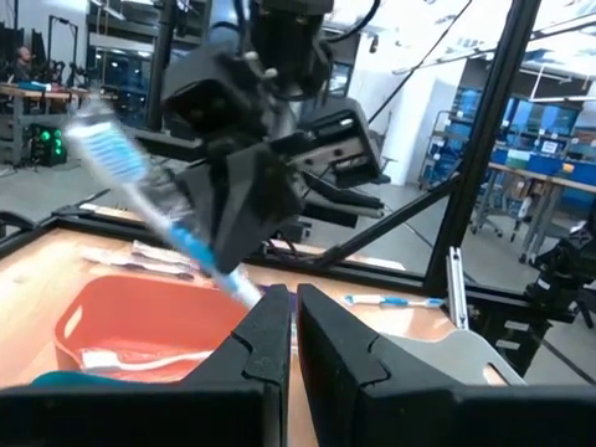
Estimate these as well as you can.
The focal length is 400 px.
To point right at the orange tray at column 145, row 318, the image-frame shift for the gripper is down.
The left/right displacement of the orange tray relative to the tool tip is 12.7 centimetres left.
To be level with the orange tray, the gripper must still advance 27.8 centimetres.
